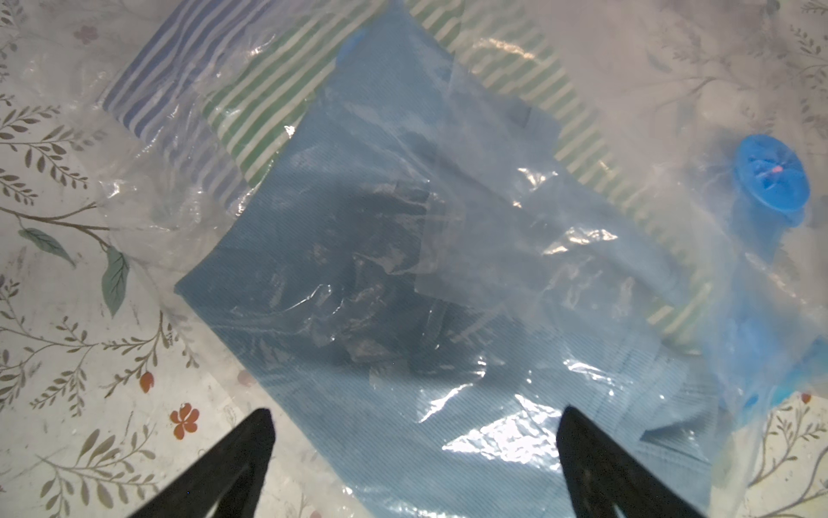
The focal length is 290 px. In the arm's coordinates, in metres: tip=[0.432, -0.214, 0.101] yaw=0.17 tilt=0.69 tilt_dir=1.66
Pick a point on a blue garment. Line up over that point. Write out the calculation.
Blue garment: at (317, 245)
Where the gripper would land: (404, 379)
Error right in the picture ≈ -0.056 m
Error up in the picture ≈ 0.077 m
Picture right, in the arm's axes = (cos(yaw), sin(yaw)) = (cos(0.17), sin(0.17)) = (0.986, 0.169)
Picture up, in the arm's axes = (-sin(yaw), cos(yaw)) = (-0.169, 0.986)
Move = error right · picture right + error up · picture up = -0.056 · (0.986, 0.169) + 0.077 · (-0.169, 0.986) = (-0.068, 0.066) m
Goal = tip + move = (0.432, -0.214) + (-0.068, 0.066) = (0.364, -0.148) m
Length of the move = √((-0.068)² + 0.066²) = 0.095 m
Lined up already (within 0.02 m)? 0.095 ≥ 0.02, so no
